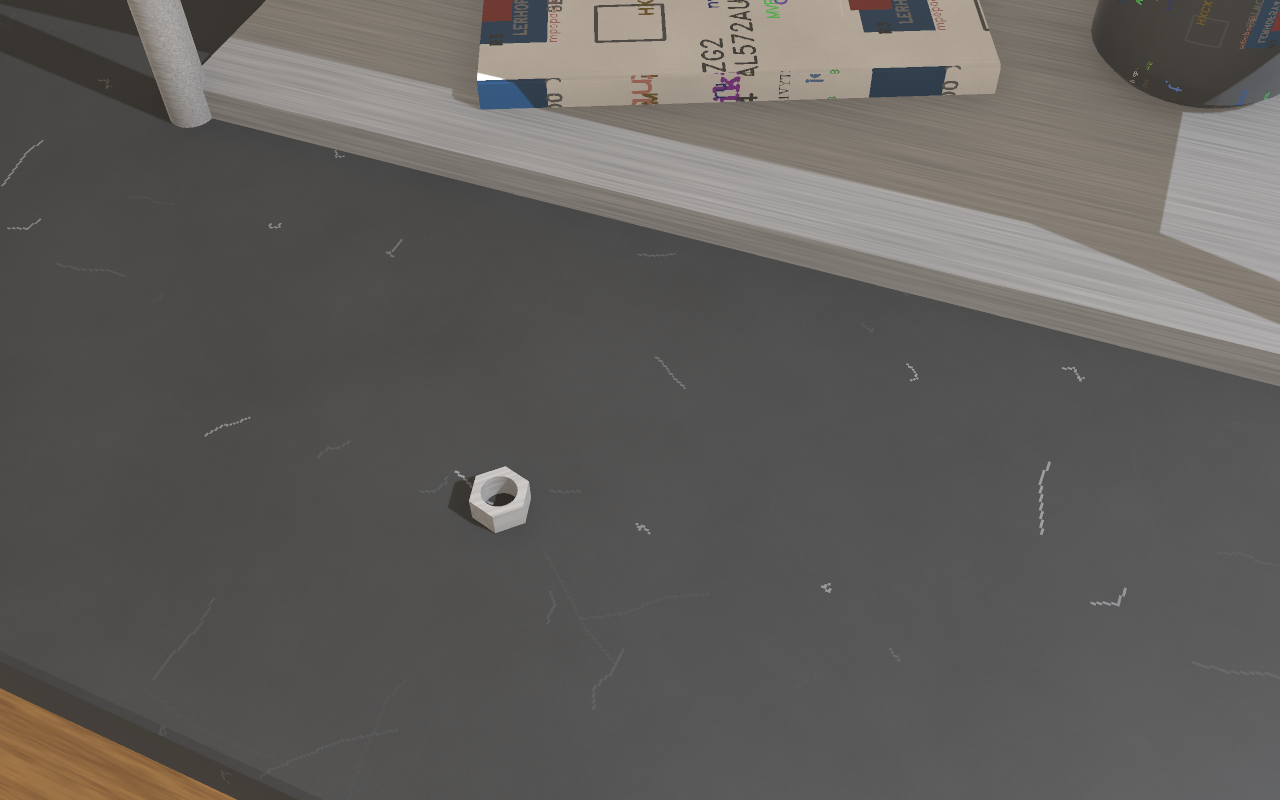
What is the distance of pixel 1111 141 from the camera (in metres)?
0.47

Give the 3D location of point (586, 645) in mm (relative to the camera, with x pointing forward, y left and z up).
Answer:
(360, 15, -68)

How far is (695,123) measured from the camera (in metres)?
0.48

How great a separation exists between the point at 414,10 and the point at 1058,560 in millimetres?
334

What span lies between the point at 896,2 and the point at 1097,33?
7.7cm

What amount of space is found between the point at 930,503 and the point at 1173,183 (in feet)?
0.53

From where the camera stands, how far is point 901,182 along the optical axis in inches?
18.12

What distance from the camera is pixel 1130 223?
1.460 feet

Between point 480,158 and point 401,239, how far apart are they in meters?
0.04

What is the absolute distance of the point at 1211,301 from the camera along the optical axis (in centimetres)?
42.1

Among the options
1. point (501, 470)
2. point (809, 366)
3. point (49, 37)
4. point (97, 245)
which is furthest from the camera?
point (49, 37)

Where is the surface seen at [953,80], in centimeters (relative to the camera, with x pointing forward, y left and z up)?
(48.6, -11.7, 11.9)

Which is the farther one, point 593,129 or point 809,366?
point 593,129

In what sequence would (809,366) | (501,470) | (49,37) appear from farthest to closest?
(49,37), (809,366), (501,470)

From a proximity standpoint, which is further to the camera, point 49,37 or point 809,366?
point 49,37

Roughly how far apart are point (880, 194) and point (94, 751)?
38.83 inches

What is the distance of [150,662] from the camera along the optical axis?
359 mm

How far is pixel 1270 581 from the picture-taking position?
0.37 m

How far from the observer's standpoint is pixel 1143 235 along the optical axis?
0.44 meters

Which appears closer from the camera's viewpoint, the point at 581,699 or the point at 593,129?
the point at 581,699

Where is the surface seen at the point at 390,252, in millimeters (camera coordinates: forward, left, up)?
(461, 88, 52)

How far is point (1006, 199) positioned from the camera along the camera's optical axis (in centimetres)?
45.4

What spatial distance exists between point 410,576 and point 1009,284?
21.3cm
